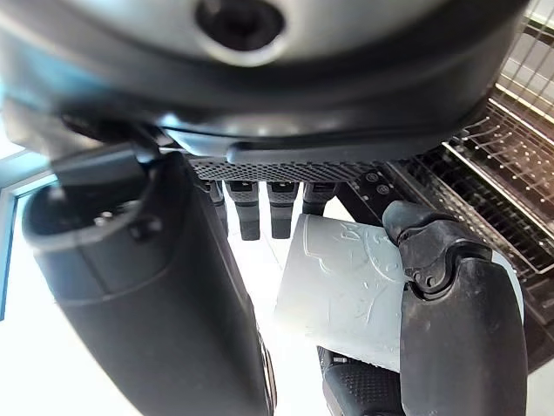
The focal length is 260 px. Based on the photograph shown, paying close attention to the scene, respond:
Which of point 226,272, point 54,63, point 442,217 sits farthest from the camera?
point 442,217

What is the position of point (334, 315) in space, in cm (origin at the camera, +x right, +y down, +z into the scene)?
(2.2, 4.2, 10.1)

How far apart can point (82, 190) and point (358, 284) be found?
92 millimetres

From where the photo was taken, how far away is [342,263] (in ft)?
0.34

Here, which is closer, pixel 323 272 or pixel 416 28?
pixel 416 28

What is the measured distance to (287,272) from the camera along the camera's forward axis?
10.4 centimetres

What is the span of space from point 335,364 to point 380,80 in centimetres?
10.7

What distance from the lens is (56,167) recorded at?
0.04 metres

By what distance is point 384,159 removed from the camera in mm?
66

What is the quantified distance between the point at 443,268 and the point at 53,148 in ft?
0.38

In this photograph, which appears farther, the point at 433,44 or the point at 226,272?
the point at 226,272

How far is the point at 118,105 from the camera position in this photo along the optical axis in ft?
0.15

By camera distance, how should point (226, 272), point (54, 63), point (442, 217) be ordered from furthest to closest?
1. point (442, 217)
2. point (226, 272)
3. point (54, 63)

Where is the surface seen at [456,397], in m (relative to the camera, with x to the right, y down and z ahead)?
(0.056, 0.059, 0.079)

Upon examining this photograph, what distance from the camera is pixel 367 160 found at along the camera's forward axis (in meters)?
0.07

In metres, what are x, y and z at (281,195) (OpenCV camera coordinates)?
(0.002, -0.006, 0.127)

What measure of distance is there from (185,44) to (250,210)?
10.6 cm

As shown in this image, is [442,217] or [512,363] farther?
[442,217]

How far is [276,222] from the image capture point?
0.14m

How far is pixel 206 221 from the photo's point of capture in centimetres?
5.7

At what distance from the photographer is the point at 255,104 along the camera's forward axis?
4.7 centimetres

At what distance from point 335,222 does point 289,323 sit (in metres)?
0.05
